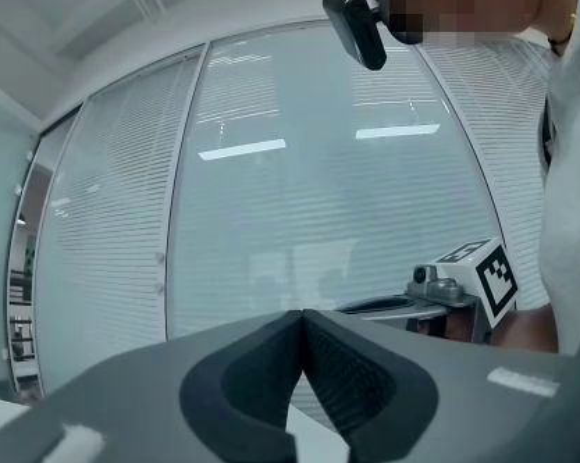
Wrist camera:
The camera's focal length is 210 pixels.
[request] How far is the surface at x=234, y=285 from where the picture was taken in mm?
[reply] 612 mm
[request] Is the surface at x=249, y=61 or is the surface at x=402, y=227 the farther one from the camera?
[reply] The surface at x=249, y=61
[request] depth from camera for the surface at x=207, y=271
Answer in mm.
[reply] 635 mm
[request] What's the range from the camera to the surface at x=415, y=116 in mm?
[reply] 617 mm
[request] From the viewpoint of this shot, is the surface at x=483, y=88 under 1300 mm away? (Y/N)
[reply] Y
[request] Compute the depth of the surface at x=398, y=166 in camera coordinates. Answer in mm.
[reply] 595 mm
